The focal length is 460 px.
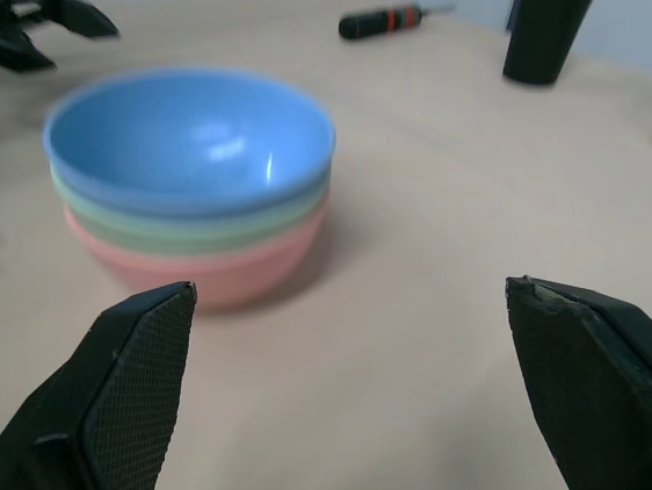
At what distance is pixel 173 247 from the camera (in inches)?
7.20

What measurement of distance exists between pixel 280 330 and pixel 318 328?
19mm

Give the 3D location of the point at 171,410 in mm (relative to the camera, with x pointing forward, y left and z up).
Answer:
(83, 28, -30)

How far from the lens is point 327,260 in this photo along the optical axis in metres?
0.261

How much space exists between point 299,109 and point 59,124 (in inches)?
4.72

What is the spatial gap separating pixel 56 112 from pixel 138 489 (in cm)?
19.7

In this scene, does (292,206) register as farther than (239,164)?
No

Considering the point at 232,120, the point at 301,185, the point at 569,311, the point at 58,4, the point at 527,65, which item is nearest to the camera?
the point at 569,311

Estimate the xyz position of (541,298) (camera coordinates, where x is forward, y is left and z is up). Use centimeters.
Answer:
(8.8, -4.1, -1.0)

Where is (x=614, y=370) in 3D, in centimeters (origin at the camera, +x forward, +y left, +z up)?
(6.6, -4.1, -1.8)

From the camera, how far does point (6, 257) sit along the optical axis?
0.828ft

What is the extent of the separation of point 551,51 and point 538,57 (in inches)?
0.51

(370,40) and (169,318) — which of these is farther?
(370,40)

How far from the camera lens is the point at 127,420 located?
0.065 meters

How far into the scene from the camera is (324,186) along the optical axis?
21.4cm

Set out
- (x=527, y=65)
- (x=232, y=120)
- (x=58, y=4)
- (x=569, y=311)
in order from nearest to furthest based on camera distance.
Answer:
(x=569, y=311), (x=232, y=120), (x=58, y=4), (x=527, y=65)

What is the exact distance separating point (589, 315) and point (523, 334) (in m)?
0.021

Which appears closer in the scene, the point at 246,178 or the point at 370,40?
the point at 246,178

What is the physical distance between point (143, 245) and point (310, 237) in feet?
0.253

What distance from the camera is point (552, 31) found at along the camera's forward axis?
1.559ft

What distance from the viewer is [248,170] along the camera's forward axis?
0.273m

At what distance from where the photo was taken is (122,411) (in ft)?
0.209

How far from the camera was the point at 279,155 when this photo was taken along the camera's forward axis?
265 millimetres
